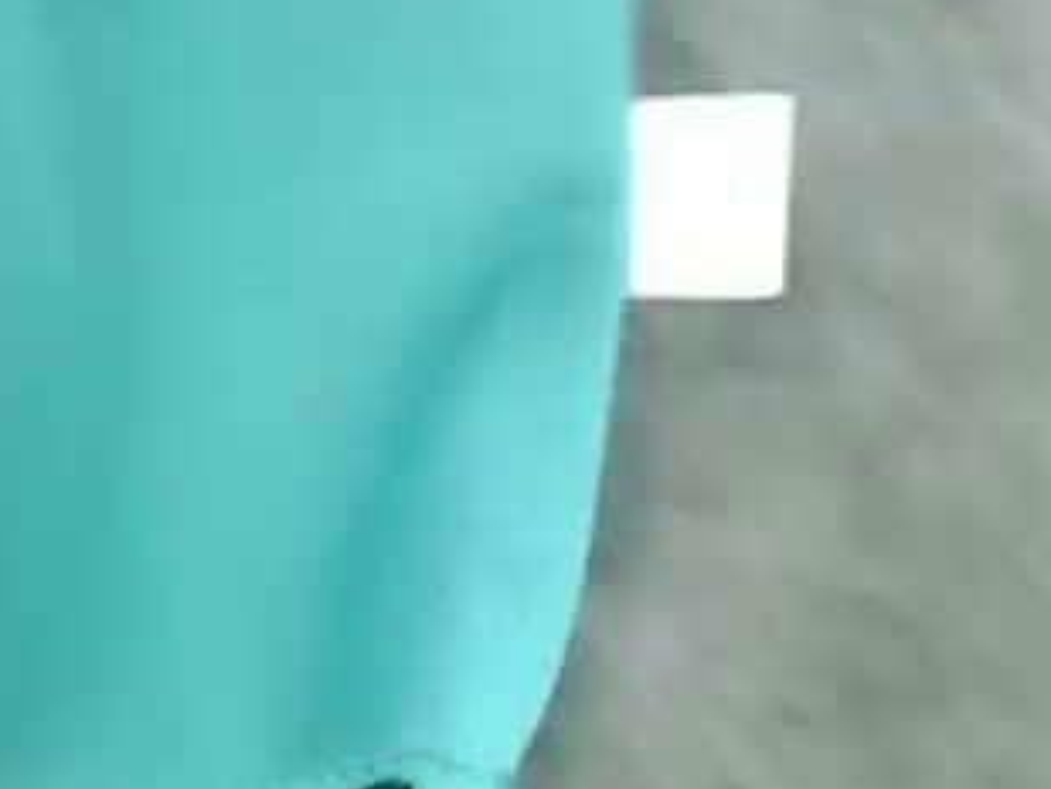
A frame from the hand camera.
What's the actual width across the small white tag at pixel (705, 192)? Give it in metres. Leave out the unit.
0.013
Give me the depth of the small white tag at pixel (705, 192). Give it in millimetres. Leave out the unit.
120
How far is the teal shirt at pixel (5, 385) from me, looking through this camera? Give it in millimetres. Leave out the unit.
113
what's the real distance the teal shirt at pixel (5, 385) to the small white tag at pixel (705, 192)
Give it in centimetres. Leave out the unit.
5.5
